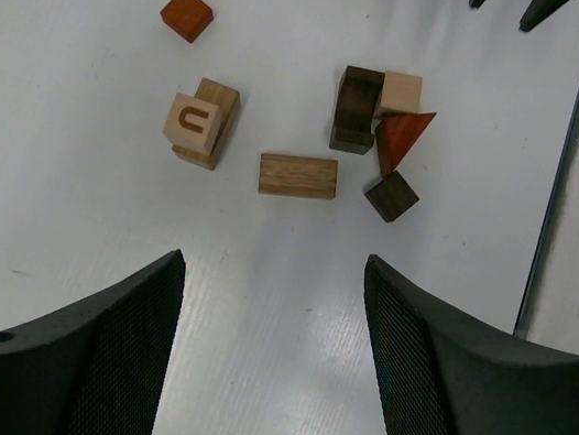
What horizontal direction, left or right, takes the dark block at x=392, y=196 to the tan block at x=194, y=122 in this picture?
left
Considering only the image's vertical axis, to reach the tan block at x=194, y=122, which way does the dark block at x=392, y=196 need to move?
up
